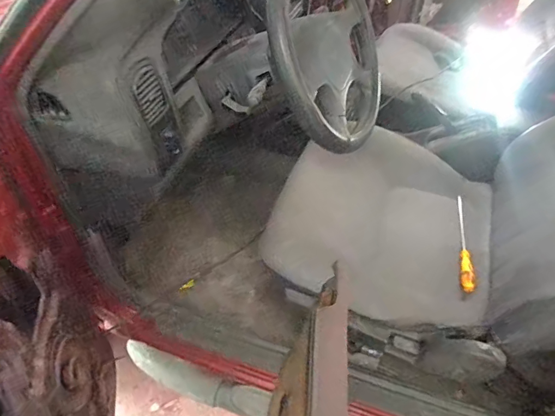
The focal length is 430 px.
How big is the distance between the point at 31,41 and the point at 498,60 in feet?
5.094

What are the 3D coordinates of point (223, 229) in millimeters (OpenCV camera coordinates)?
(-161, 65, 1279)

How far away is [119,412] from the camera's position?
1.504m

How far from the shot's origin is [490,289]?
0.940 metres

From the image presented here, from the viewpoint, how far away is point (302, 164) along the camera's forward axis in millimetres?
1091

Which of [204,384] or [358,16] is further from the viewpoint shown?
[204,384]

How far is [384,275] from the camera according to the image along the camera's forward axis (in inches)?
36.88

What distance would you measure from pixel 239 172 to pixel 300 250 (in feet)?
1.401

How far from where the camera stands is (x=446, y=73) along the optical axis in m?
1.538

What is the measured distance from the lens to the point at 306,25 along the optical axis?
2.645 feet

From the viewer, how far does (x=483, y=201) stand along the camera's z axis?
1.064 meters

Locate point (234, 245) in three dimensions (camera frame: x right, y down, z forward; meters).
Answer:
(-0.131, 0.114, 1.285)

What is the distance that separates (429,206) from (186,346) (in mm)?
705

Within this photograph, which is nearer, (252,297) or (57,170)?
(57,170)

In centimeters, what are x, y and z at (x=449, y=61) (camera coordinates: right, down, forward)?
(64.5, -55.1, 159.9)

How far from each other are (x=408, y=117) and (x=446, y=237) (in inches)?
17.97

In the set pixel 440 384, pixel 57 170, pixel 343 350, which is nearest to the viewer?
pixel 343 350

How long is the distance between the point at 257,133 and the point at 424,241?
1.835 ft

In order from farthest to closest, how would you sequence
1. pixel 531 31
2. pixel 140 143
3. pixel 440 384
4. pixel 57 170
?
pixel 531 31
pixel 440 384
pixel 57 170
pixel 140 143

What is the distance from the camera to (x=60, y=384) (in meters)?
0.718

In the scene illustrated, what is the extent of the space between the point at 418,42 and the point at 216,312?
4.002ft

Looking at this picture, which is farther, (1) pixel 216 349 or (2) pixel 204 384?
(2) pixel 204 384

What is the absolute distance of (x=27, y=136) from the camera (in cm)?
73.6
